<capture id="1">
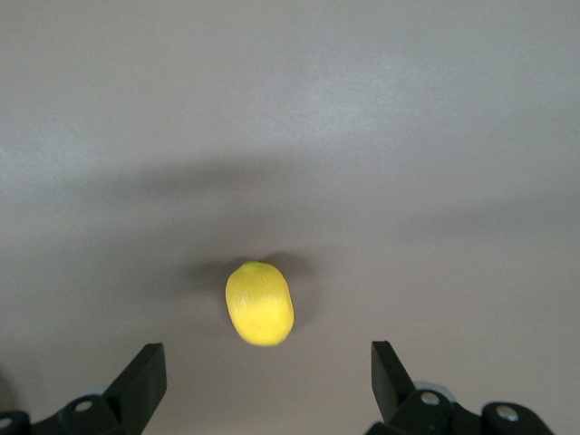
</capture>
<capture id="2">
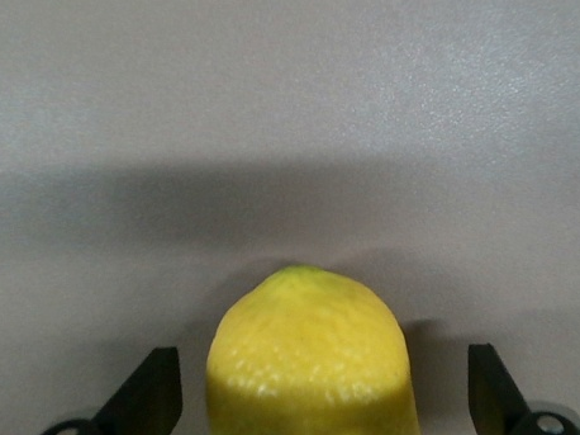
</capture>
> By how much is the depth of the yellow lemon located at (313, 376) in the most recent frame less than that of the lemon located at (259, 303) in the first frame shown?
0.184 metres
